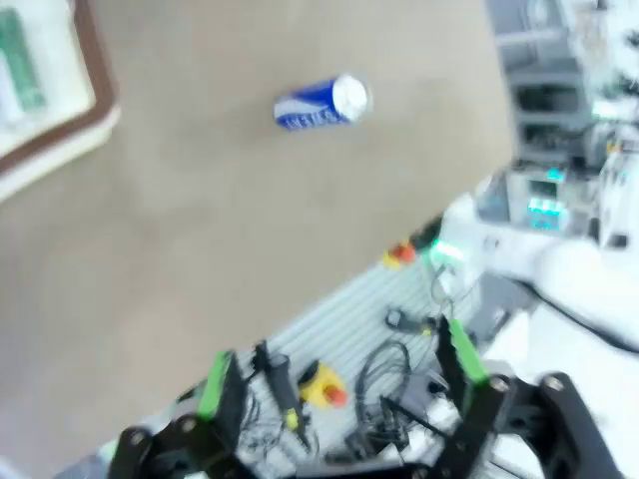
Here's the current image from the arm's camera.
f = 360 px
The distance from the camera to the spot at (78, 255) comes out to 34.0 cm.
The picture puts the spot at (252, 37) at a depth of 39.6 cm.
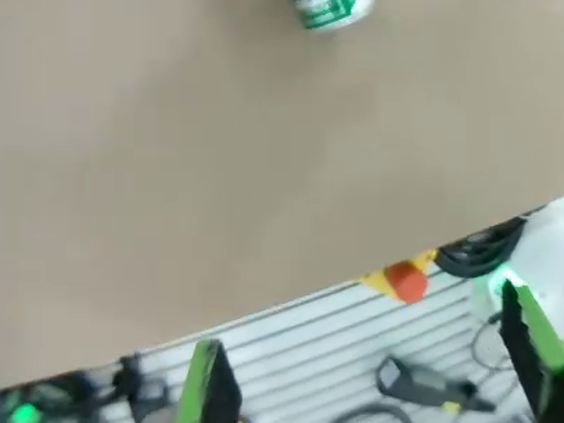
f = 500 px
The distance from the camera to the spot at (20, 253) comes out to 35.9 cm.
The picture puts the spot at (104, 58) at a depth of 32.6 cm.
